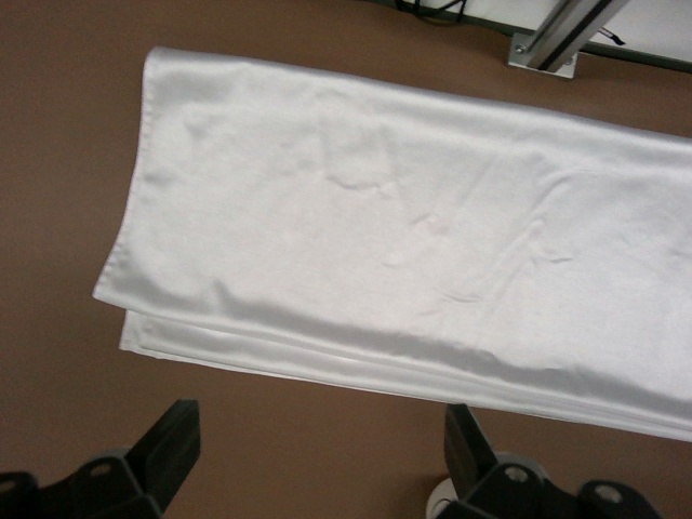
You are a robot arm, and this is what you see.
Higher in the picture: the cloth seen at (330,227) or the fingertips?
The cloth seen at (330,227) is higher in the picture.
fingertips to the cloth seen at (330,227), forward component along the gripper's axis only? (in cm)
It's 33.3 cm.
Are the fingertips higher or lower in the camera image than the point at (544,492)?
The fingertips are higher in the camera image.
